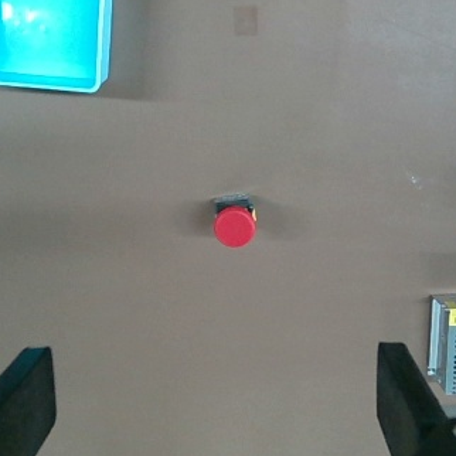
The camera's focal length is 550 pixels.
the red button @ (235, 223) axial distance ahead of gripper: 0.344 m
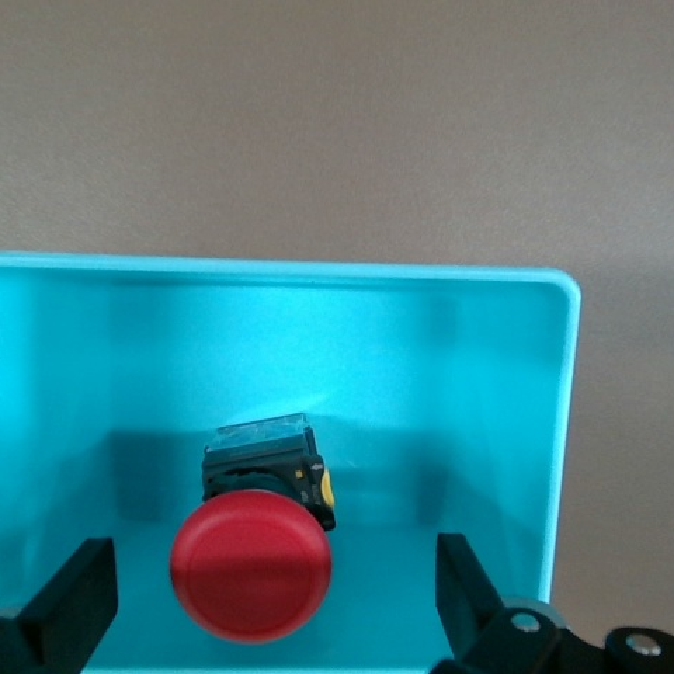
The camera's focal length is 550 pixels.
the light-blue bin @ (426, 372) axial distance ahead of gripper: 0.041 m
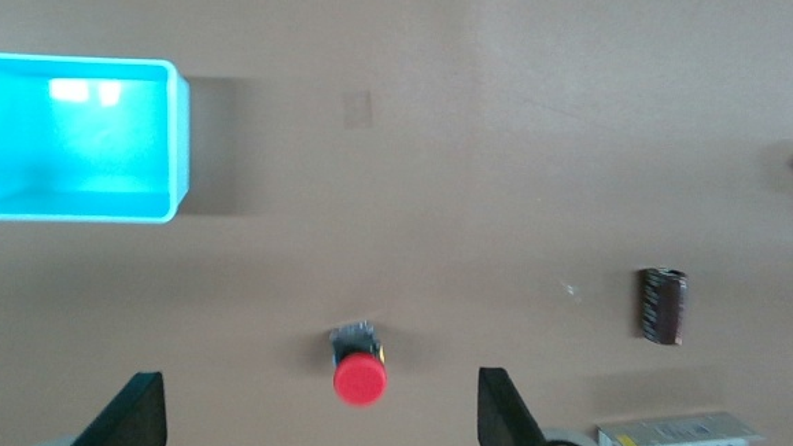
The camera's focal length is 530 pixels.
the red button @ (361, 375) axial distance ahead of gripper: 0.209 m
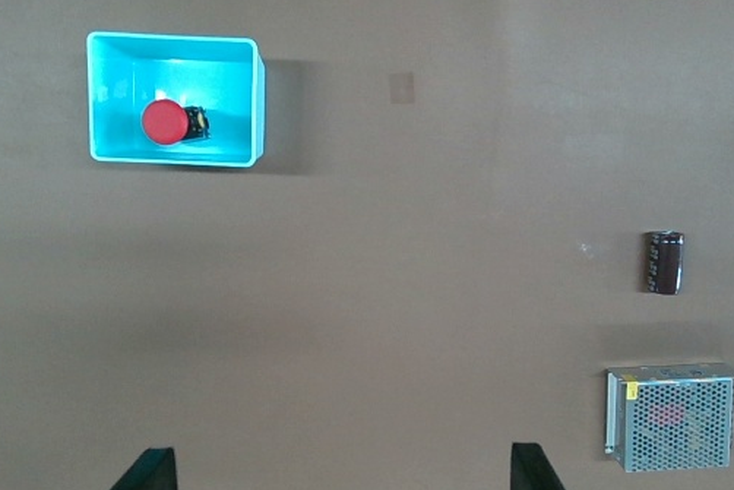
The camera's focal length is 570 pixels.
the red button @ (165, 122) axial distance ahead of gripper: 0.329 m
